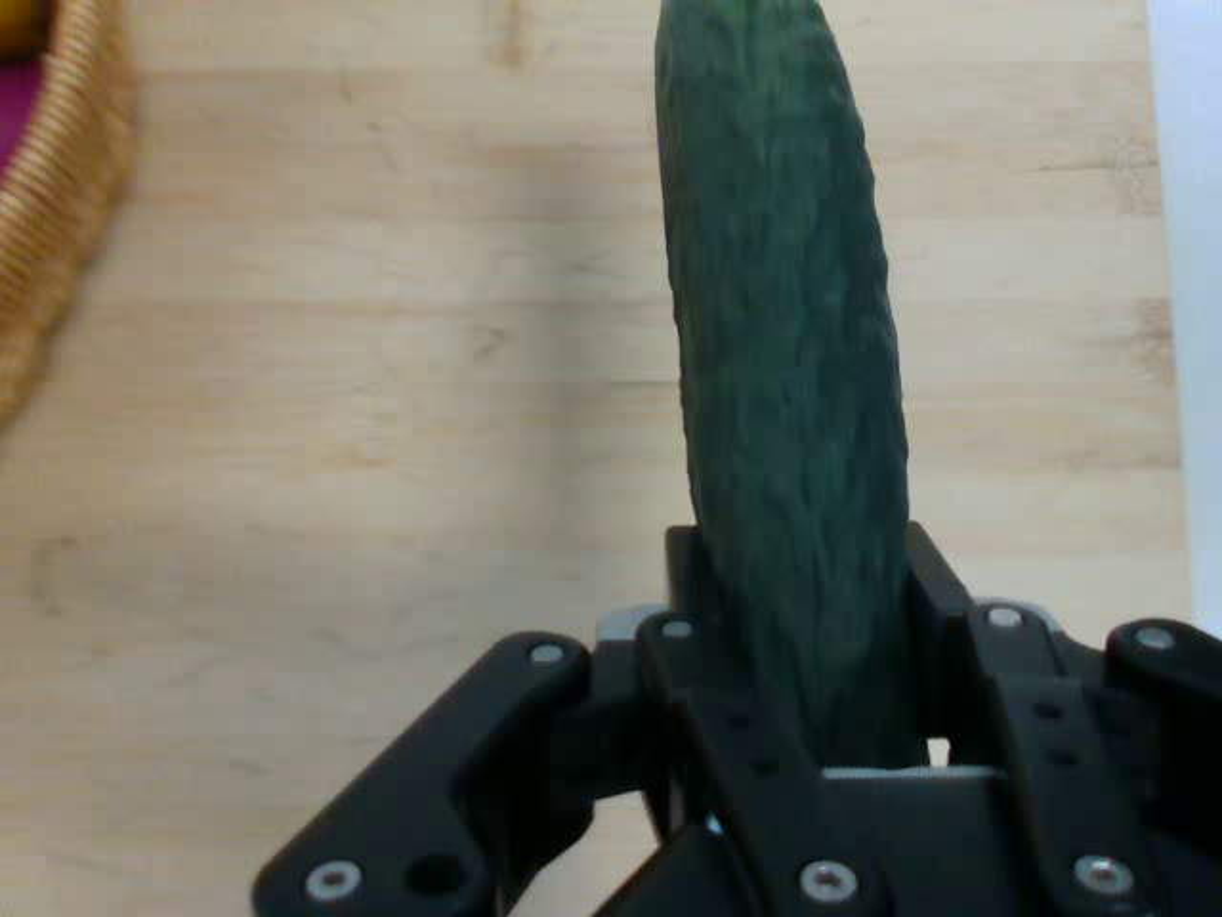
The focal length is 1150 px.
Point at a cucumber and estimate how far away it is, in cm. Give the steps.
Location: (795, 434)
Endpoints: (682, 393), (899, 371)
Size in pixels = √((899 − 682)² + (393 − 371)²) = 218 px
Physical size ≈ 3.2 cm
Depth = focal length × physical size / size in pixels = 1150 × 3.2 / 218 = 16.9 cm
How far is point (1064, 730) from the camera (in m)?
0.115
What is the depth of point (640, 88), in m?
0.344
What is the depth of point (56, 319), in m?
0.329
